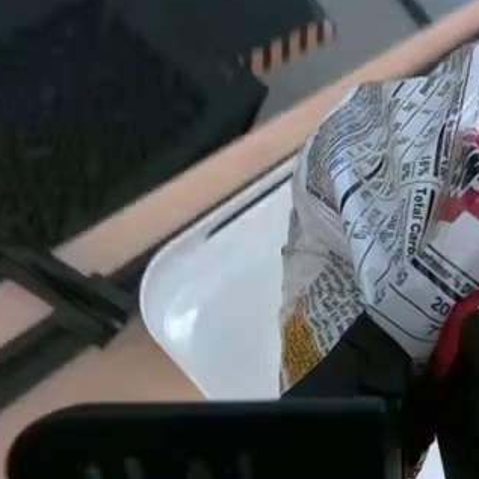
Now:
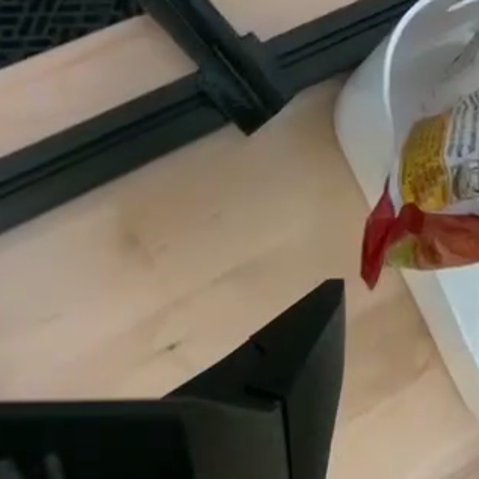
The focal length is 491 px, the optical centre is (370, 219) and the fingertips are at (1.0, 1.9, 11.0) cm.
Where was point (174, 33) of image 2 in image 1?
[31, 289]
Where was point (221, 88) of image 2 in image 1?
[75, 320]
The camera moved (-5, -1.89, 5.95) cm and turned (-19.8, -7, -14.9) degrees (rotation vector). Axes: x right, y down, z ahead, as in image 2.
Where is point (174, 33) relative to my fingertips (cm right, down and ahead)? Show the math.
Same point in image 1: (31, 289)
Lens distortion: too large to triangulate
Depth ~ 15.3 cm
Right of the camera = (x - centre x) * depth / focal length = (174 - 370) * 15.3 / 491 = -6.1 cm
Down from the camera = (y - centre y) * depth / focal length = (33 - 219) * 15.3 / 491 = -5.8 cm
Offset = (right, down, depth) - fingertips = (-6.1, -5.8, 15.3) - (1.0, 1.9, 11.0) = (-7.1, -7.7, 4.3) cm
Would the fingertips close on that exact spot? no
